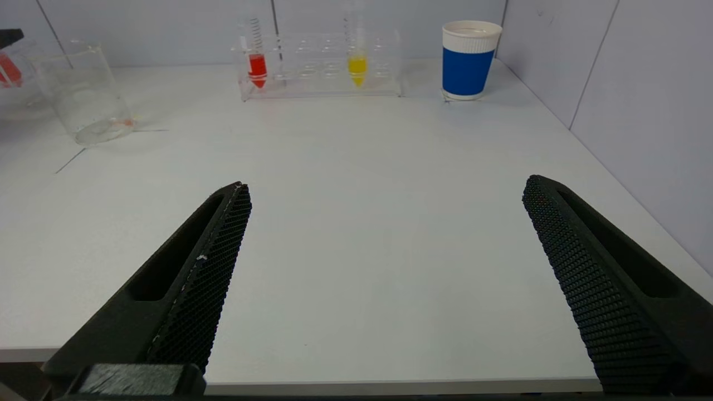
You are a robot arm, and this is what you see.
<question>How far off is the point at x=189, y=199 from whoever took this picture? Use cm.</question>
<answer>approximately 35.3 cm</answer>
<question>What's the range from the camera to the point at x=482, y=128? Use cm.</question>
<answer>approximately 45.2 cm</answer>
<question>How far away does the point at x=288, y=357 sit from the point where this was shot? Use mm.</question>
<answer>approximately 224 mm</answer>
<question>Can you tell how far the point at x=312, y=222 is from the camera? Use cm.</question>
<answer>approximately 32.2 cm</answer>
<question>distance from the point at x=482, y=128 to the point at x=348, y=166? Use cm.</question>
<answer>approximately 18.3 cm</answer>
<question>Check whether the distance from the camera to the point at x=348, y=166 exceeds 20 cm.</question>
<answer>yes</answer>
